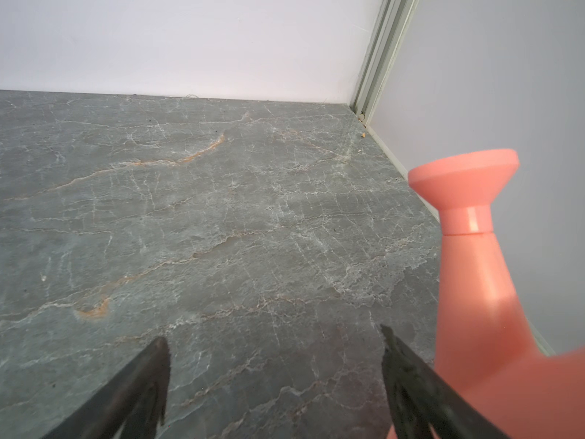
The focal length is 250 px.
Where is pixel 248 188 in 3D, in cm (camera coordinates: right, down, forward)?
(-4.6, -3.0, 25.4)

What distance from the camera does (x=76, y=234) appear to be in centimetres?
18.5

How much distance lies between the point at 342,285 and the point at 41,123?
0.375 meters

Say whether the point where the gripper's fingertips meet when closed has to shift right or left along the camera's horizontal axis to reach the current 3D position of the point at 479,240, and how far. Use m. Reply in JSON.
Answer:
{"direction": "right", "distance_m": 0.088}

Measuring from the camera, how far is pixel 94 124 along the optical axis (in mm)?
280

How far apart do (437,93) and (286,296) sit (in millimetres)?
330

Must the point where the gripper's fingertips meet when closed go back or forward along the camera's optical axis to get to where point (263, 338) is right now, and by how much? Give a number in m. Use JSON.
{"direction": "forward", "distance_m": 0.068}

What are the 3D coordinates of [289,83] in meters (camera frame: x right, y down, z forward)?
(-0.007, -0.210, 0.404)

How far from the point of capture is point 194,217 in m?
0.218

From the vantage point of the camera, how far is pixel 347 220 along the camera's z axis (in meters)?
0.251

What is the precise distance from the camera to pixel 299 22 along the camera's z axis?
0.350 metres

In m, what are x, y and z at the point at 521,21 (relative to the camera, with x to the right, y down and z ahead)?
(0.230, -0.187, 0.262)

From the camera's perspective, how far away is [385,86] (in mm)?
417

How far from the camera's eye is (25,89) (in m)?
0.311

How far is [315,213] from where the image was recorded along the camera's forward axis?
24.8 cm

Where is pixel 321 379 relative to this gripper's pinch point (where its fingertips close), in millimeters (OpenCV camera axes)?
(24, 44, 60)

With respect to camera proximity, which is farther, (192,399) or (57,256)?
(57,256)

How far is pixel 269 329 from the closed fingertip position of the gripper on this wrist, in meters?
0.077

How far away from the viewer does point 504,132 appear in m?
0.277

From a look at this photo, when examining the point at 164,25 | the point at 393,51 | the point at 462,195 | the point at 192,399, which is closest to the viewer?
the point at 462,195

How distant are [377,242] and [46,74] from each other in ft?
1.535

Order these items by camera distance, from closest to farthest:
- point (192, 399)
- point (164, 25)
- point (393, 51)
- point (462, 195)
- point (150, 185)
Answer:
point (462, 195)
point (192, 399)
point (150, 185)
point (164, 25)
point (393, 51)

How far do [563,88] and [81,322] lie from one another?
42.5cm

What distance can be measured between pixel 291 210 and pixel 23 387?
0.689ft

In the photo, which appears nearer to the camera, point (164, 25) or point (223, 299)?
point (223, 299)

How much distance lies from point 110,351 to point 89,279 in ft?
0.178
